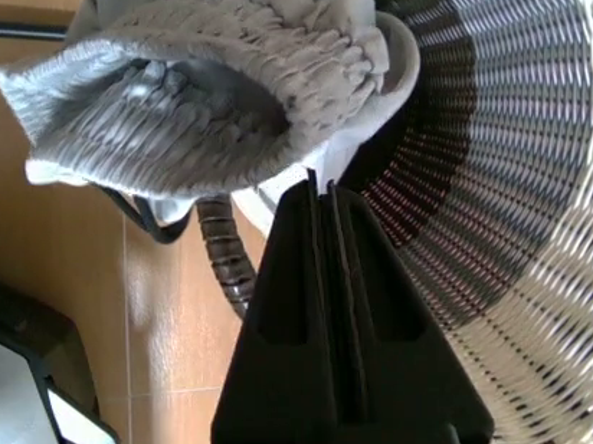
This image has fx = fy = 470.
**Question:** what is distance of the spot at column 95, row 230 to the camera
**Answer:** 24.8 in.

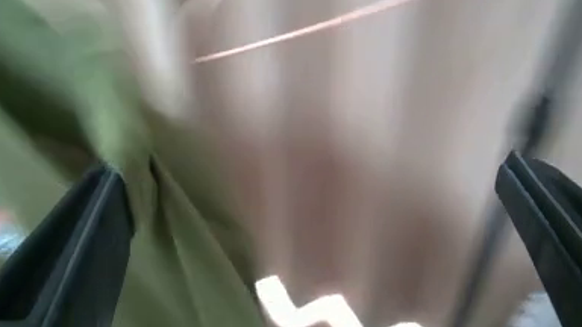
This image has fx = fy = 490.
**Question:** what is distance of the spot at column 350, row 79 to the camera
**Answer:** 28.6 in.

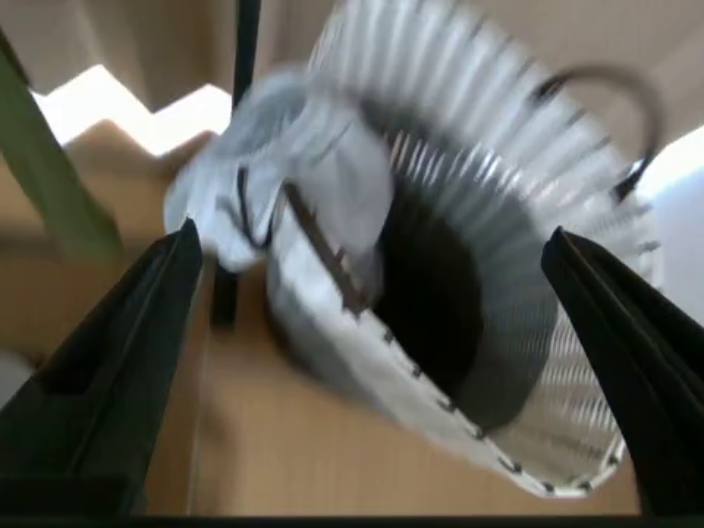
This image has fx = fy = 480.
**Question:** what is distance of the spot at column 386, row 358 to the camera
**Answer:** 14.8 in.

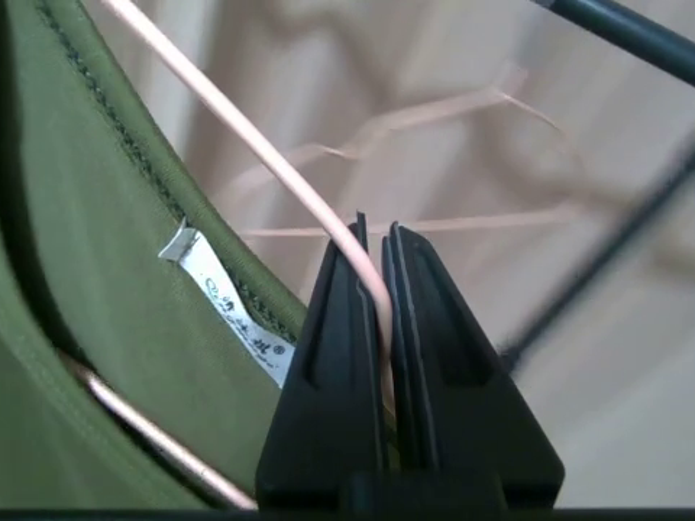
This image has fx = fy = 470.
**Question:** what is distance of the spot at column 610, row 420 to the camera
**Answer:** 28.0 in.

